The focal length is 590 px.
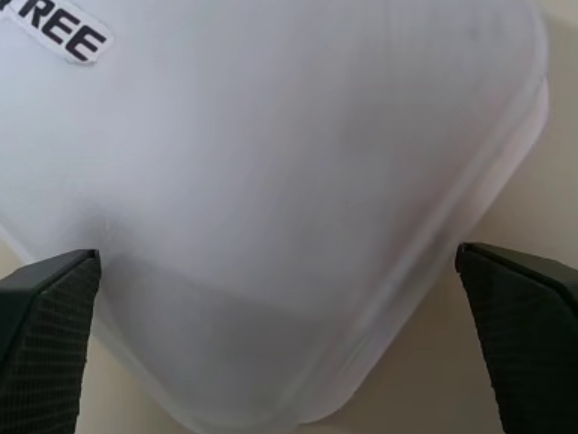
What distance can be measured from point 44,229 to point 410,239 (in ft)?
0.218

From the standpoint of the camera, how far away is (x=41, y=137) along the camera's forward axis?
0.371 ft

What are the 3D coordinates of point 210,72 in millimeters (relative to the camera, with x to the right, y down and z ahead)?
(-14, -26, 106)

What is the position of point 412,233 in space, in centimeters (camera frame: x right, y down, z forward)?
(1.8, 0.2, 9.0)

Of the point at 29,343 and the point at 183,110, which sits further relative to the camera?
the point at 183,110

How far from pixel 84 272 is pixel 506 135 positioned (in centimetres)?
6.7

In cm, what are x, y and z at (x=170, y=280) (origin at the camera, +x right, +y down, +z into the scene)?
(-2.0, 1.1, 9.8)

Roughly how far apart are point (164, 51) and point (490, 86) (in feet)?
0.190

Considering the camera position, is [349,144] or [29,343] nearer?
[29,343]

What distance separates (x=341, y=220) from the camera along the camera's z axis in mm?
91

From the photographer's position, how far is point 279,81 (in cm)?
10.1

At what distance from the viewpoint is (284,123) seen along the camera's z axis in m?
0.099

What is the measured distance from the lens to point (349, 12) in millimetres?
101

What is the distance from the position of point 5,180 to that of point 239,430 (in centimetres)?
6.8

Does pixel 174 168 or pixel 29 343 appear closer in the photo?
pixel 29 343

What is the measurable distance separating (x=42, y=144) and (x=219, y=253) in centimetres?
4.6

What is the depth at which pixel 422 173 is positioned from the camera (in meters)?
0.091

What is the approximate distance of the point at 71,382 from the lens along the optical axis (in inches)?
3.26

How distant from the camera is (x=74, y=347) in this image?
8.4 centimetres

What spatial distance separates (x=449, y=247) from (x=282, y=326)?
32mm

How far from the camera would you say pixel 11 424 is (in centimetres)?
6.2
